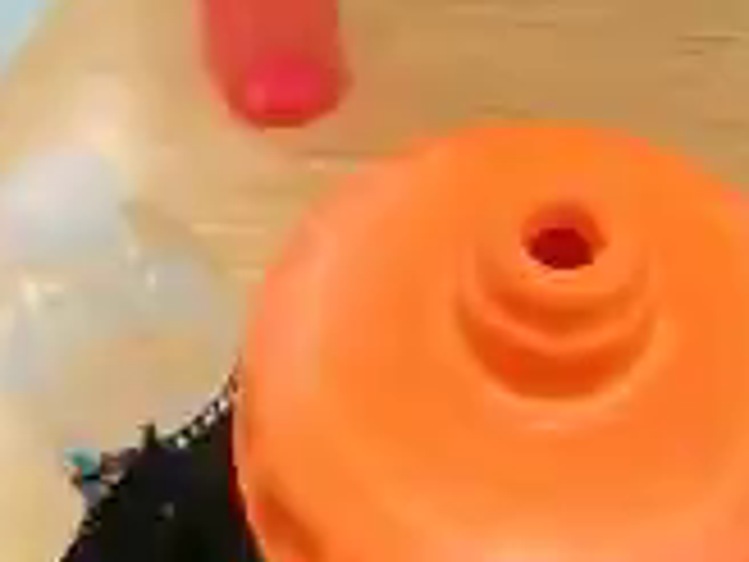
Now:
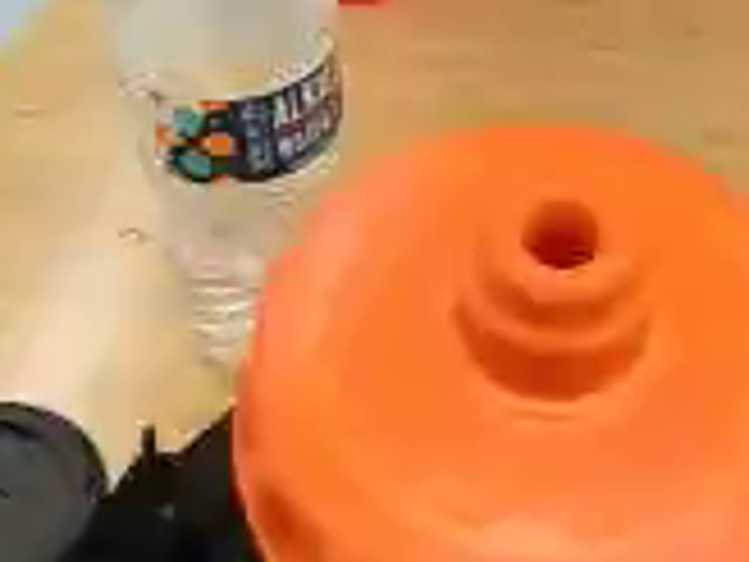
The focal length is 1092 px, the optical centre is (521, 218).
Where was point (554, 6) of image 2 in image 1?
[490, 120]
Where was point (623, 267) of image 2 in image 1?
moved
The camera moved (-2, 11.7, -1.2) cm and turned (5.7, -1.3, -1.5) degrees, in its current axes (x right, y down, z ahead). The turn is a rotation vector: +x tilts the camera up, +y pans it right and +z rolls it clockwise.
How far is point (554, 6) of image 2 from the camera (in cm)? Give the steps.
Match in image 1: (490, 120)
Lens distortion: small
Corrected for the turn = (490, 120) rotated by (-5.7, 1.3, 1.5) degrees = (516, 228)
Shift in y = 228 - 6 = 222 px
Pixels from centre = 228 - 218 = 10 px
Depth = (focal length · move down - pixels from centre · move ahead) / shift = (1092 · 11.7 - 10 · (-1.2)) / 222 = (12776.4 - (-12)) / 222 = 12788.4 / 222 = 57.6 cm
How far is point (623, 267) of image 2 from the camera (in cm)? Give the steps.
Match in image 1: it moved, so can't triangulate
Depth ≈ 10.5 cm
